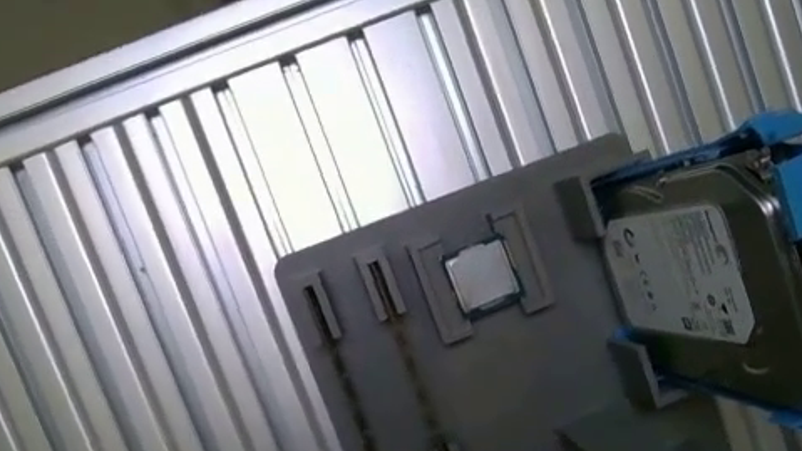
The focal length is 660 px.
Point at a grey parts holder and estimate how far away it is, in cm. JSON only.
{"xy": [457, 321], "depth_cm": 35.5}
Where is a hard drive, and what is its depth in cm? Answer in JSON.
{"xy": [729, 274], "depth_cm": 25.3}
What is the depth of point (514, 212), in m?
0.350
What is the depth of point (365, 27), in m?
0.356
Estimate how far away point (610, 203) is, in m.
0.327
